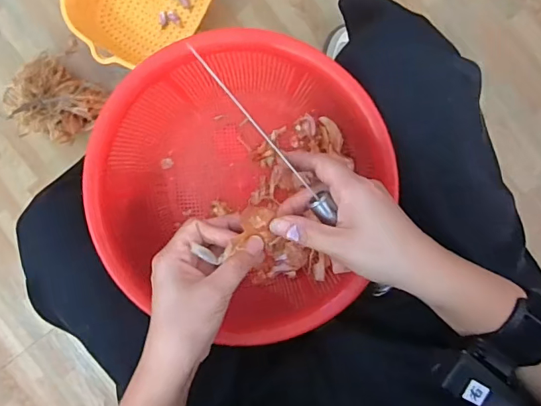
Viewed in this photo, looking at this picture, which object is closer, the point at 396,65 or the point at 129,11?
the point at 396,65

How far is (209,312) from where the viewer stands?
0.323 m

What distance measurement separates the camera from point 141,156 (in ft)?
1.493

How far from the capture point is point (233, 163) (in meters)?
0.469

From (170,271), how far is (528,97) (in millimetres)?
741

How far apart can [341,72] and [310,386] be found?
0.281m

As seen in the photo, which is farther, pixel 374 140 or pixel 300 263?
pixel 300 263

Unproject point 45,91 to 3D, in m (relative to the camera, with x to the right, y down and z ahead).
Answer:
(-0.358, -0.178, 0.716)

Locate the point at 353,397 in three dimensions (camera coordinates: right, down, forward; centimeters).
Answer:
(7.3, 17.3, 41.4)

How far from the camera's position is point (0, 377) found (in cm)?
89.8

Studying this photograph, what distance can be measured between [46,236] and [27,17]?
61.2 centimetres

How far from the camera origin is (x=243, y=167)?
0.469 meters

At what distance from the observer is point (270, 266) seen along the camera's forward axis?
0.473m

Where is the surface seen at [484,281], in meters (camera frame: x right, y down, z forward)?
(0.147, 0.054, 0.327)

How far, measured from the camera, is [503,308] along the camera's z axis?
1.048ft

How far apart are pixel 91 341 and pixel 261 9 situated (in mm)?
624

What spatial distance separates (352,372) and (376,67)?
0.266 metres

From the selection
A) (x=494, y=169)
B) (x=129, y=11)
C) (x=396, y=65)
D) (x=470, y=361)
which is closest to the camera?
(x=470, y=361)

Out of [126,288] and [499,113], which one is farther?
[499,113]

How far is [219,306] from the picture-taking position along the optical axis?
32.7 centimetres

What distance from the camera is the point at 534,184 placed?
0.838 meters

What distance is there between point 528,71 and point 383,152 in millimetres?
568

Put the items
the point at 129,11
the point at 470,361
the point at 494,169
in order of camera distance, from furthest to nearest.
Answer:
the point at 129,11 → the point at 494,169 → the point at 470,361
